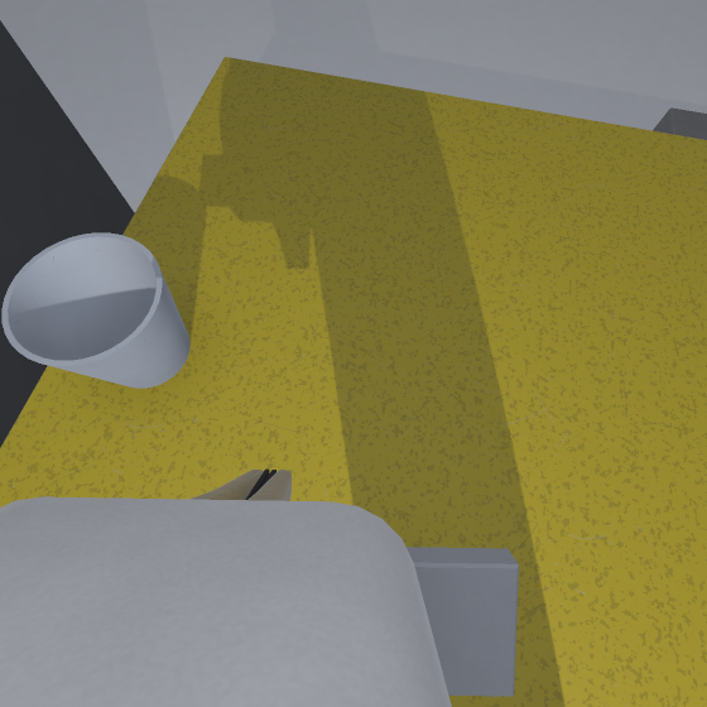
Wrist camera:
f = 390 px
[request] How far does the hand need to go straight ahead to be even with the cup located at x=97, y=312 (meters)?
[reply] ~0.128 m.
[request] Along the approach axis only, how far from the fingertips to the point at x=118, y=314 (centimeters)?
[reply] ~14.1 cm.
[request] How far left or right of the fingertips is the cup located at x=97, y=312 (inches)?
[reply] 5.5 in left.
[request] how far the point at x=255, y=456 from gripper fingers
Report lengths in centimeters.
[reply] ~12.4 cm.
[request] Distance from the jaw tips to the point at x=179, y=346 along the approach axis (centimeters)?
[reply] ~12.3 cm.
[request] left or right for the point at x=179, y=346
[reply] Left.
